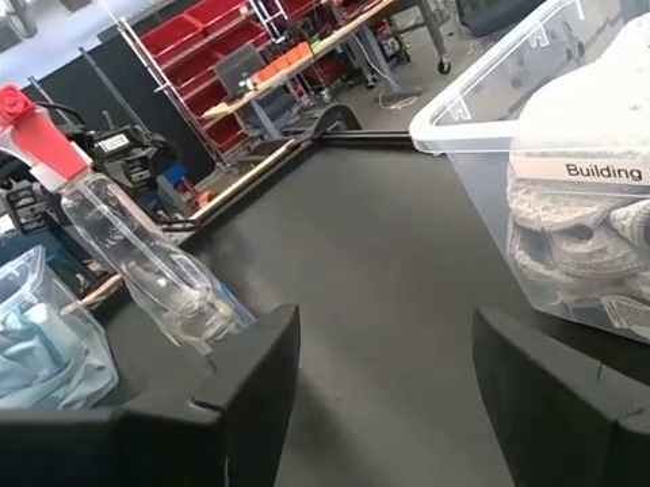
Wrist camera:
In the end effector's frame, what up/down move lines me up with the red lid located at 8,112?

up 4.1 centimetres

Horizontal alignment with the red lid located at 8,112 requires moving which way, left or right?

left

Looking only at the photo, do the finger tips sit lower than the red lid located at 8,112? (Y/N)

Y

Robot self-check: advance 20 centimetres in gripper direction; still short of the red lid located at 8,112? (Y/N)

N

